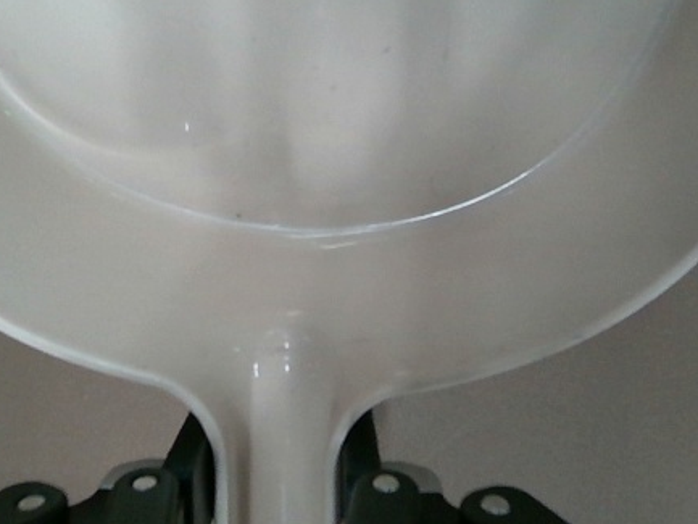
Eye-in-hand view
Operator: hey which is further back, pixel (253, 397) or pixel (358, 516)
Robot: Pixel (253, 397)
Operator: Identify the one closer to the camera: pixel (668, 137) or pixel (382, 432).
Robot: Pixel (668, 137)
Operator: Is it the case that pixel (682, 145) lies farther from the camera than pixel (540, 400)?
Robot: Nope
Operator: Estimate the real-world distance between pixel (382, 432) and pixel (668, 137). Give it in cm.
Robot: ~13.2 centimeters
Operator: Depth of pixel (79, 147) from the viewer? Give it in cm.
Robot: ~17.3 centimeters
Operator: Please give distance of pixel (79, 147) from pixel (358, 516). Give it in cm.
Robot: ~12.7 centimeters
